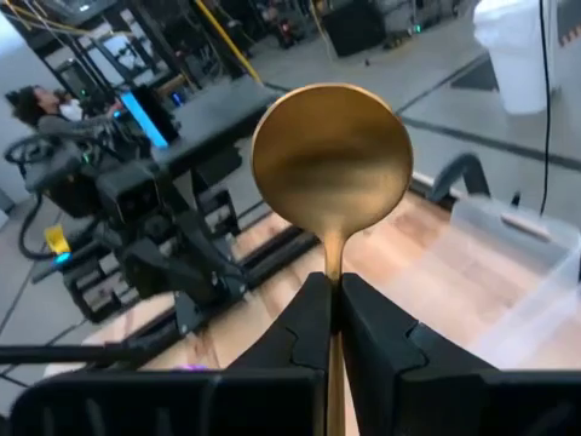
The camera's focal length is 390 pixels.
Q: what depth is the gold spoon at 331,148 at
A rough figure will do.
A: 10 cm.
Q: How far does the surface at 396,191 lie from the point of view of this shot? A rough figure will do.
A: 10 cm.
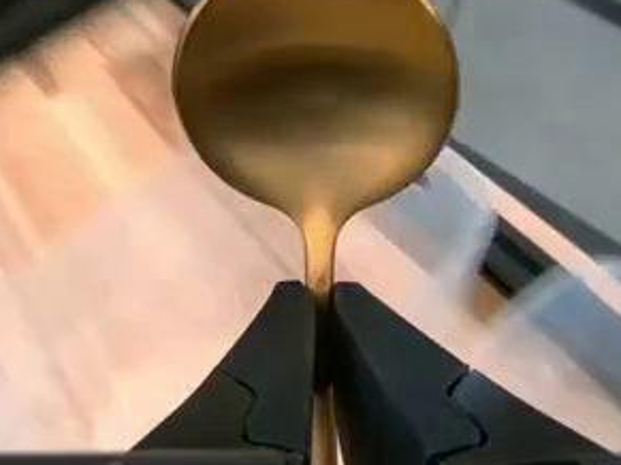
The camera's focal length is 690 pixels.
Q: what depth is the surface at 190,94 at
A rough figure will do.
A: 10 cm.
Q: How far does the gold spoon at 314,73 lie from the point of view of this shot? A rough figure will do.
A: 10 cm.
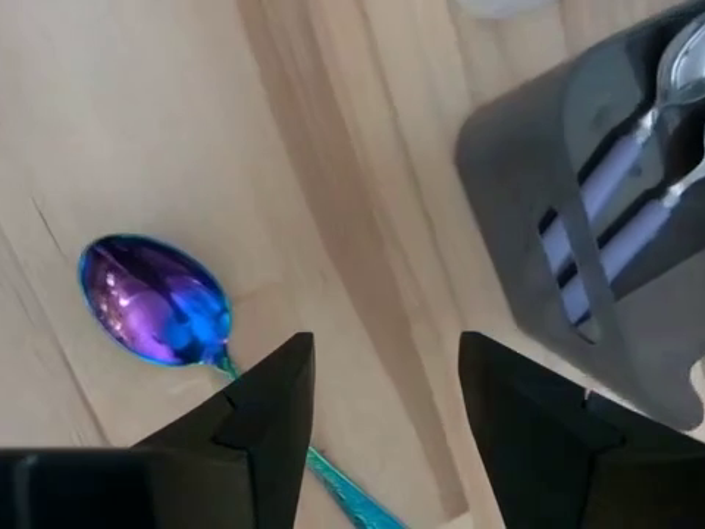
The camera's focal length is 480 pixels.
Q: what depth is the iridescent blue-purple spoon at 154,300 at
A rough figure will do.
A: 16 cm.
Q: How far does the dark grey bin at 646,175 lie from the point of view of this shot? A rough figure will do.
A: 24 cm.
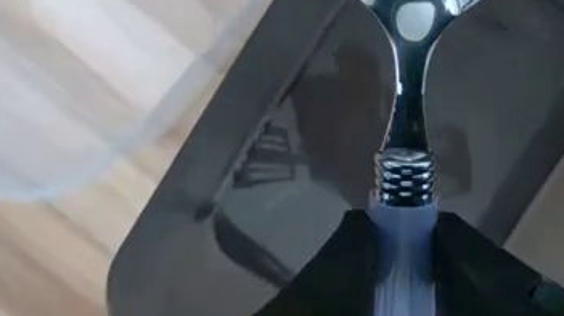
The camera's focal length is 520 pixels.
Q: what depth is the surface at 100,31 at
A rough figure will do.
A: 24 cm.
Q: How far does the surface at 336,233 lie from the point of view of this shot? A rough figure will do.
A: 9 cm.
